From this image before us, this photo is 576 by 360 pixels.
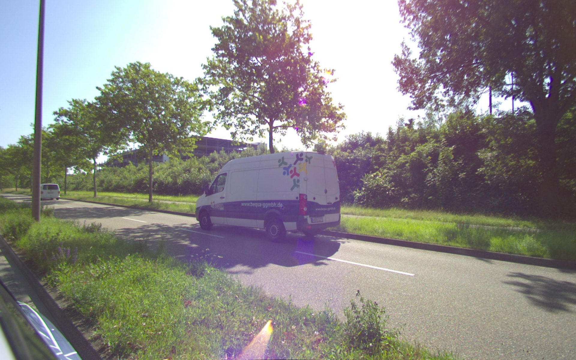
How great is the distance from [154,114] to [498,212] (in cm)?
2385

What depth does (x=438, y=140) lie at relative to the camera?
80.9 ft

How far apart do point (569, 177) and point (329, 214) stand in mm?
17555

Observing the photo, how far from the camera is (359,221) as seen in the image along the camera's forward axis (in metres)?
8.47

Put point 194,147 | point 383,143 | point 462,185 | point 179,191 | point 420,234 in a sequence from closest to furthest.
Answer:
point 420,234
point 462,185
point 194,147
point 383,143
point 179,191

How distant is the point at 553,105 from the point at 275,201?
16.7 meters

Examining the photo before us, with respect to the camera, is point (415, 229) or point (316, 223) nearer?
point (316, 223)

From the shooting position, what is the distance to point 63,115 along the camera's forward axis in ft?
107

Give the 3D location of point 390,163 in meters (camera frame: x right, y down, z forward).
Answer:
(9.15, -1.33, 25.67)

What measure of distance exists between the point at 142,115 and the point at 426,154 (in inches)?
935

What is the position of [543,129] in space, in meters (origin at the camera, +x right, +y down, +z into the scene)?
(13.79, -2.55, 15.89)

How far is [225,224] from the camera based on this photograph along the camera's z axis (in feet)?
34.4

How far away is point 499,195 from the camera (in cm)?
1810

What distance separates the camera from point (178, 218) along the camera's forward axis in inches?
626

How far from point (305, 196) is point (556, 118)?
16159 mm

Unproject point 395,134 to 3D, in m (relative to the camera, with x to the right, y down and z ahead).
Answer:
(10.83, -4.21, 29.03)

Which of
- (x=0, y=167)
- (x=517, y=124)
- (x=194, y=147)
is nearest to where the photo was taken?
(x=517, y=124)

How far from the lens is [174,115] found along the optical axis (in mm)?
26805

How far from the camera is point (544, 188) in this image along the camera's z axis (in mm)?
16210

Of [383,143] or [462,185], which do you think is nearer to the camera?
[462,185]

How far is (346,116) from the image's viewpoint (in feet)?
46.0

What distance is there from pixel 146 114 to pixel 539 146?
26174mm

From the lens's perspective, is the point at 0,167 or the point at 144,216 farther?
the point at 0,167
